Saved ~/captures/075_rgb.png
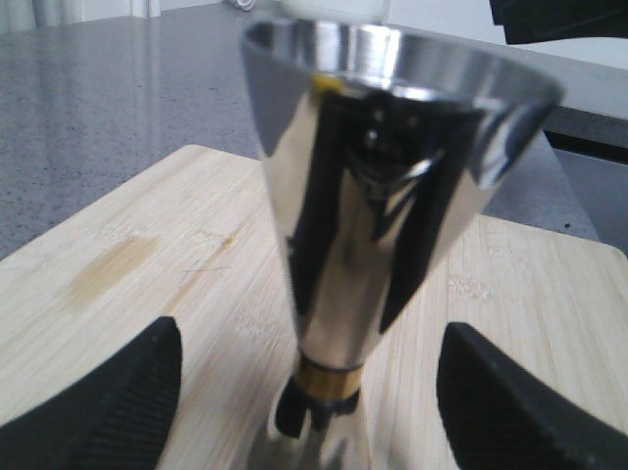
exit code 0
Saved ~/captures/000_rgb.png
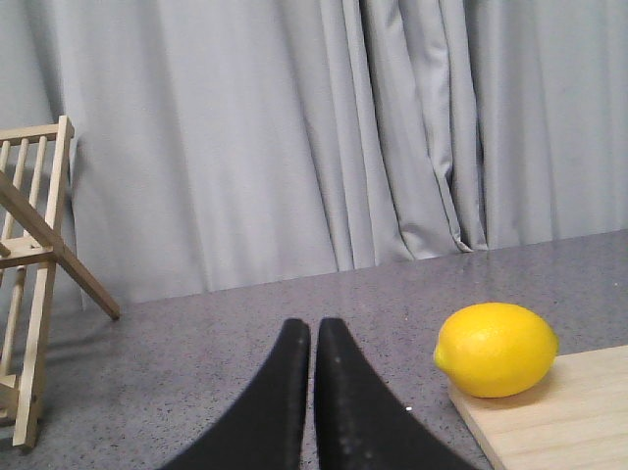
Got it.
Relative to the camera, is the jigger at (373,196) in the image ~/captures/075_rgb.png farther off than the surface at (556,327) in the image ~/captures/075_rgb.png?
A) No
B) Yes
A
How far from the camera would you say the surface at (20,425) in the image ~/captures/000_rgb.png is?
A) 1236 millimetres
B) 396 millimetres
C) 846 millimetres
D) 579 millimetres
B
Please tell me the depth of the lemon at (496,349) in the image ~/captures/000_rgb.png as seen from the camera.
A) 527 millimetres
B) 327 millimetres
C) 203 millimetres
B
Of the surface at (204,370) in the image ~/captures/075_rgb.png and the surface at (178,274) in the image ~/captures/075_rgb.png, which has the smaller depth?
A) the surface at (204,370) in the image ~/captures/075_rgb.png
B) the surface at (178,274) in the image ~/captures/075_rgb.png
A
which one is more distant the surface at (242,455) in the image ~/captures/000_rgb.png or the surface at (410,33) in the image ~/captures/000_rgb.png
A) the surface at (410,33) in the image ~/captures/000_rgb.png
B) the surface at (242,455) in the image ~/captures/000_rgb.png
A
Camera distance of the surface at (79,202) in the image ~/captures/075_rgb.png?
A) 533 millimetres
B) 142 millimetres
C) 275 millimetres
C
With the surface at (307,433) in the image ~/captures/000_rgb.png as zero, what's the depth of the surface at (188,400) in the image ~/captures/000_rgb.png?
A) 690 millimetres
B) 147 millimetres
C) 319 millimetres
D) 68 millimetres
D
